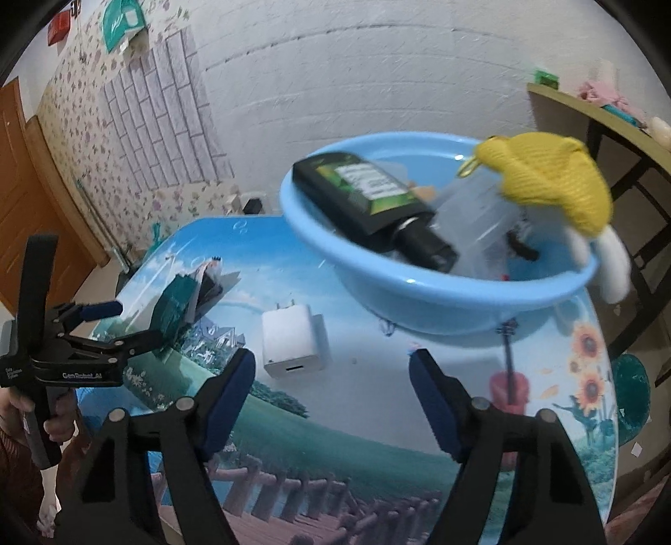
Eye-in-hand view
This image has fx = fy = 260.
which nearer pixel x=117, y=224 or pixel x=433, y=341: Pixel x=433, y=341.
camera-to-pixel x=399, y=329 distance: 193 millimeters.
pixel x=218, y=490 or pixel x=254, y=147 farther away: Pixel x=254, y=147.
